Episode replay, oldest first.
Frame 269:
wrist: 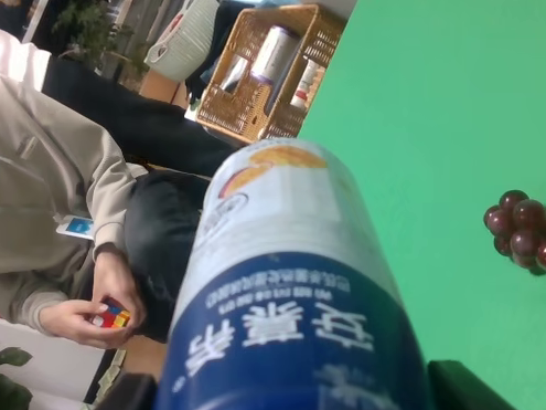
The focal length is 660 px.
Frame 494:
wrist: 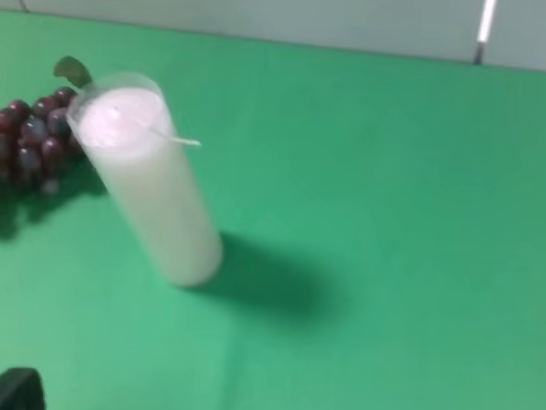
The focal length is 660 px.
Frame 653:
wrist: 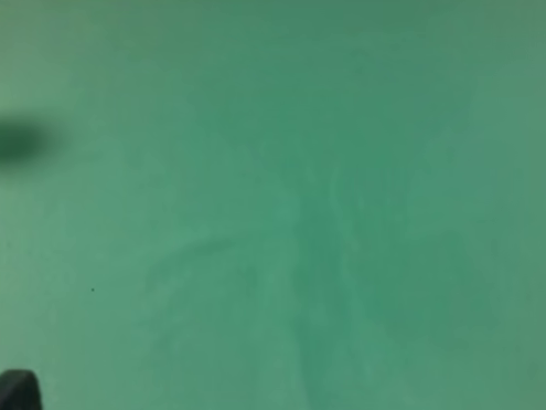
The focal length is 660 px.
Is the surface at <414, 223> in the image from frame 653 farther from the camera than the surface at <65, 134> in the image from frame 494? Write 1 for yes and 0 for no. 0
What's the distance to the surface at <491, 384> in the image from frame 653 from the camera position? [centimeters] 35.1
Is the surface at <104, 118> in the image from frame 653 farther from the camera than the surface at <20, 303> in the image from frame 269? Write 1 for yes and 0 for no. 0
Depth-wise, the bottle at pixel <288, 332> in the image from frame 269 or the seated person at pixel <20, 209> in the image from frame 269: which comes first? bottle
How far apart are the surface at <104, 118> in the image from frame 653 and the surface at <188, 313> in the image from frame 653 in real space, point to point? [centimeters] 18.5
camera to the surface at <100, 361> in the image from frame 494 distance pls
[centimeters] 43.0
